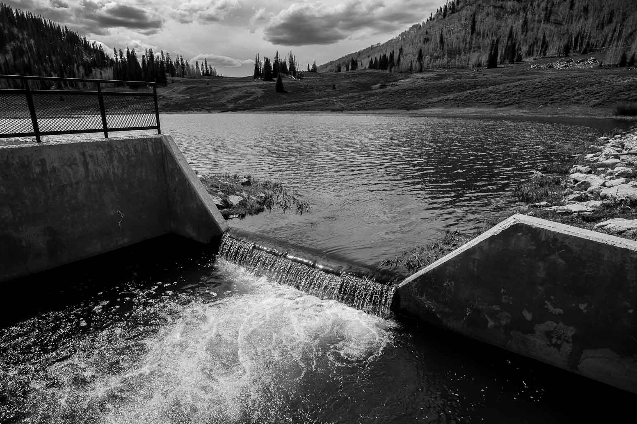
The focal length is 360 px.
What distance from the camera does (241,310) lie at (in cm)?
832

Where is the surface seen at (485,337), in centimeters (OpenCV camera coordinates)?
(317, 242, 707)

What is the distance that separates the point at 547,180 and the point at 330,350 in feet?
48.8

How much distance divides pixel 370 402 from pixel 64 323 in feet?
22.5

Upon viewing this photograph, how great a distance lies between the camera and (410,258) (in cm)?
973

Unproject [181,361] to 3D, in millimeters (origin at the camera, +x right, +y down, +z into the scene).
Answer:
(-2650, 2884, 6582)

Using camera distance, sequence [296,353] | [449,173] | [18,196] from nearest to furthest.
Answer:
[296,353], [18,196], [449,173]

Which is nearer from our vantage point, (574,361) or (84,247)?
(574,361)

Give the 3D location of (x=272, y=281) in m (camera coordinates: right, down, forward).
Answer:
(-1.28, 1.93, 9.73)

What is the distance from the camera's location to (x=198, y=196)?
460 inches

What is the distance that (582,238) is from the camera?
5853mm

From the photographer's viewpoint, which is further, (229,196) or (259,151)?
(259,151)

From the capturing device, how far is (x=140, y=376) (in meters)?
6.17

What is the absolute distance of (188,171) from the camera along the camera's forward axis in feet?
38.6

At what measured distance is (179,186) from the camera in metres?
11.9

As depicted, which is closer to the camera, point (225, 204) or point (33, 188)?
point (33, 188)

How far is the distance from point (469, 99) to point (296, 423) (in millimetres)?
85636

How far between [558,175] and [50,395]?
2160 centimetres

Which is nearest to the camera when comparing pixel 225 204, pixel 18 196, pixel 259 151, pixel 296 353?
pixel 296 353

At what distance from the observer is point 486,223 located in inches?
488

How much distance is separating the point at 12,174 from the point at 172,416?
782cm

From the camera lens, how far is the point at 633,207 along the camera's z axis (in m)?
10.0

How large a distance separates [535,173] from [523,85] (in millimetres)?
73864
